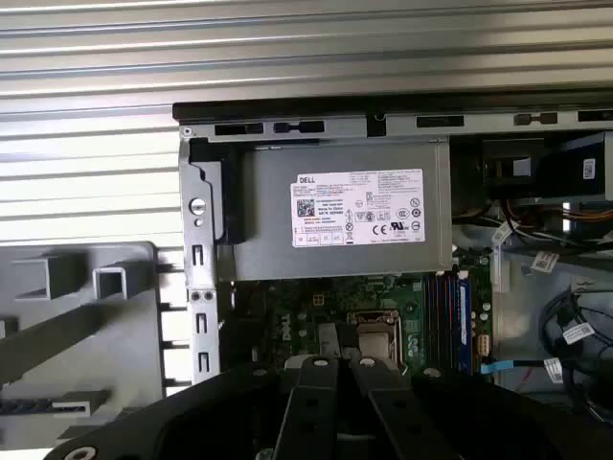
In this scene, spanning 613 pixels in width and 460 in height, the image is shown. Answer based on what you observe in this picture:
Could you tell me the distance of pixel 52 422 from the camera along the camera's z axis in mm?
380

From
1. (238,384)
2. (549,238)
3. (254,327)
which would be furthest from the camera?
(549,238)

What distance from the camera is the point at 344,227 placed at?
0.22m

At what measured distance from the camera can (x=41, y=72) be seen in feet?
1.21

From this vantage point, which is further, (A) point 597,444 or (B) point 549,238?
(B) point 549,238

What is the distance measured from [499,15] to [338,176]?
283mm

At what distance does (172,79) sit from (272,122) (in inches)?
8.42

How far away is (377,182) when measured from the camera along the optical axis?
0.22 m

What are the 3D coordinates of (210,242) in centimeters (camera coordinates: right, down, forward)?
(-5.3, 0.5, 20.8)

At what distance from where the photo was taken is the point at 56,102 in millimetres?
371

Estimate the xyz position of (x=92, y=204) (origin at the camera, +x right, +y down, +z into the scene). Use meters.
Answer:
(-0.215, -0.030, 0.377)

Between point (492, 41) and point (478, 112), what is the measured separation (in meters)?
0.21

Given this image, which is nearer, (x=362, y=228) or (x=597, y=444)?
(x=597, y=444)

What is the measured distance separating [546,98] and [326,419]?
0.703 ft

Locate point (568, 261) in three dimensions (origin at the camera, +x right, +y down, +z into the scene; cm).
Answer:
(18.8, 1.9, 27.0)

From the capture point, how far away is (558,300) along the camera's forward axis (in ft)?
1.25

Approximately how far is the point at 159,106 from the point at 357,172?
0.808 feet

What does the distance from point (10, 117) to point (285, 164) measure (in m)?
0.33

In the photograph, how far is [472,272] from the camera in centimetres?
36.9

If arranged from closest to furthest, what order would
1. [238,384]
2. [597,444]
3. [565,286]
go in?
[597,444], [238,384], [565,286]

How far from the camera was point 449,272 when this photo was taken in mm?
356

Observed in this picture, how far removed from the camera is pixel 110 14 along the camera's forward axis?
0.36 meters

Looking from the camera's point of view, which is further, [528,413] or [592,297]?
[592,297]
